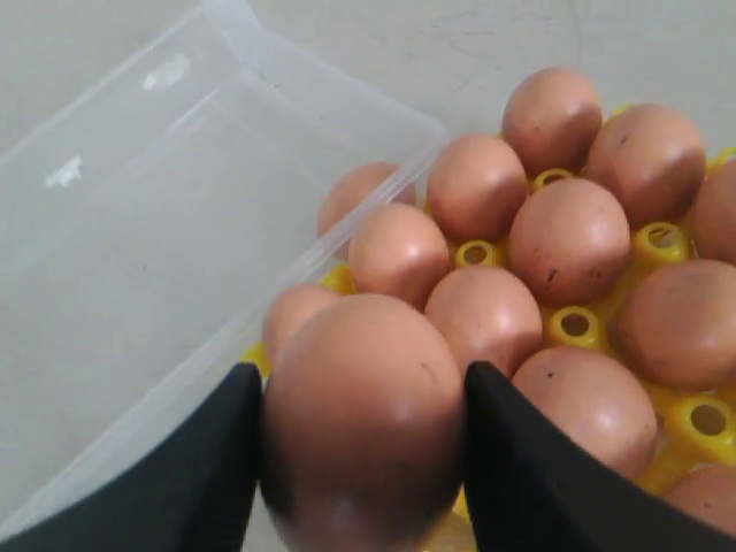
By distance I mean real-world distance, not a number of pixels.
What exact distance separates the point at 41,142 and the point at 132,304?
135mm

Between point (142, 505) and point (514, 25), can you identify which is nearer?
point (142, 505)

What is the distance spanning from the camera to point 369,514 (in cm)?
8.7

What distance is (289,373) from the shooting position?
96 mm

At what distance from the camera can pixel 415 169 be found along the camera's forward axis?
0.255 metres

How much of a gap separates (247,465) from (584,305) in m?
0.150

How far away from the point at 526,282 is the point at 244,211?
209 millimetres

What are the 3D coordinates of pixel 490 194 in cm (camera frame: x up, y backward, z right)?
(2.4, -23.1, 5.1)

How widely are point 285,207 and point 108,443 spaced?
173 mm

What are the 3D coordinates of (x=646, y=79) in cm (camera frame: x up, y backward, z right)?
(9.6, -31.8, 15.6)

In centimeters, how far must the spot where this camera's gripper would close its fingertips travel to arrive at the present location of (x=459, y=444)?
2.8

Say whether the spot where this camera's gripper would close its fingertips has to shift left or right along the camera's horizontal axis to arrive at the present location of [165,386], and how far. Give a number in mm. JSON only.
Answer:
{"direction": "left", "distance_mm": 82}

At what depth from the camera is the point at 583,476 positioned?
3.06 inches

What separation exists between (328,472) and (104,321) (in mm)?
306

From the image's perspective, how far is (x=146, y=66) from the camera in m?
0.413

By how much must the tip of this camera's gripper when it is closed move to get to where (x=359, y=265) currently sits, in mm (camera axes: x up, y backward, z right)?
(27, -112, -2)

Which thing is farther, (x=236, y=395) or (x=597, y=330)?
(x=597, y=330)

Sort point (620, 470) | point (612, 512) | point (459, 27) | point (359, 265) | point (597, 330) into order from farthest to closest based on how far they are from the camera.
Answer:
point (459, 27) → point (359, 265) → point (597, 330) → point (620, 470) → point (612, 512)

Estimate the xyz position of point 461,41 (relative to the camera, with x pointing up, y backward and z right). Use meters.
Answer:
(0.145, -0.391, 0.065)

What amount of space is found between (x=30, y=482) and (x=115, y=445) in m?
0.113

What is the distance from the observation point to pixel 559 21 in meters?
0.369

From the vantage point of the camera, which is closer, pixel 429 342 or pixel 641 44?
pixel 429 342

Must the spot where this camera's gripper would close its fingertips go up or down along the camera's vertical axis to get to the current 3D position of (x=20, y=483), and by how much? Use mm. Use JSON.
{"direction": "down", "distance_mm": 90}

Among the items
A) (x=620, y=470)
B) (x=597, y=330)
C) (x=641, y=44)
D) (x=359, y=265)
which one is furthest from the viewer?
(x=641, y=44)

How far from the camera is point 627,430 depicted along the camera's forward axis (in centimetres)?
16.0

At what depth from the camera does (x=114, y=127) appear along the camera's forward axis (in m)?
0.420

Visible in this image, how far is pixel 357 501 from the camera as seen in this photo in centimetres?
8.7
